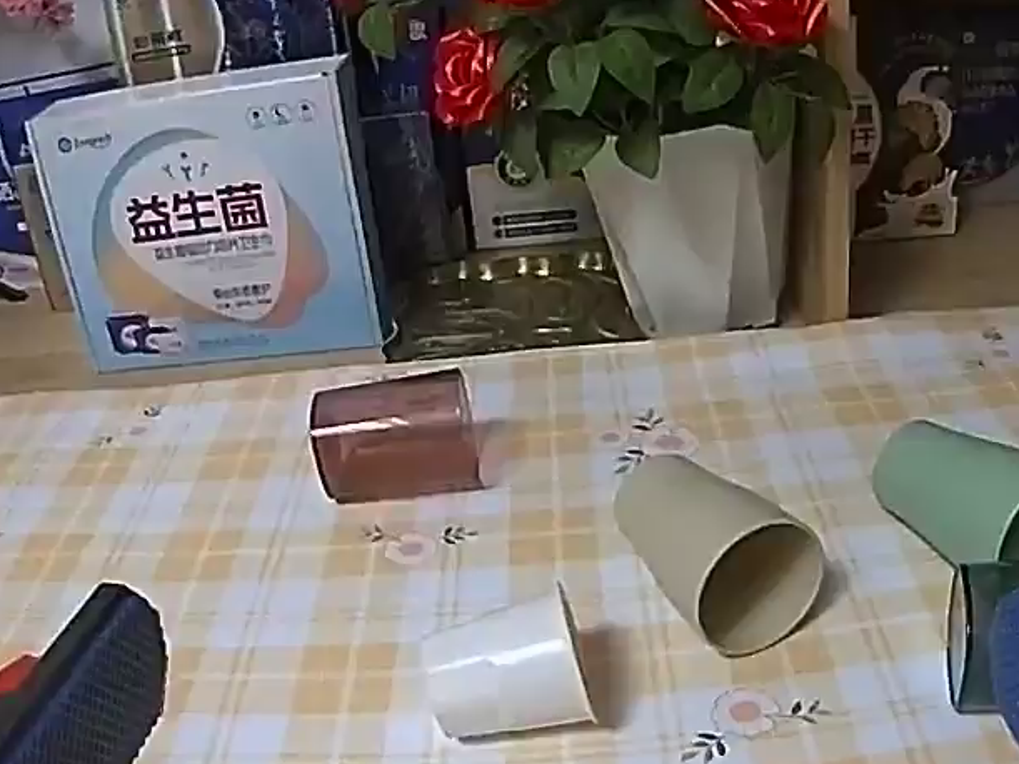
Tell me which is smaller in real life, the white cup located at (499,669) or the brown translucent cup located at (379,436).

The white cup.

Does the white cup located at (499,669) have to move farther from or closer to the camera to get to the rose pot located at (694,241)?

Farther.

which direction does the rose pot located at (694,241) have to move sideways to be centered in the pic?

Left.

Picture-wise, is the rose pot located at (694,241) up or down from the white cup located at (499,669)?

Up.

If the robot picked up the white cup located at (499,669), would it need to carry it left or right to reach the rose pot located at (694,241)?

Right.

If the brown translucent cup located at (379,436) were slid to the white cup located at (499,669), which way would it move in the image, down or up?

Down.

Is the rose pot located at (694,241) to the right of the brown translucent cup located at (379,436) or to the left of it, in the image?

Right.

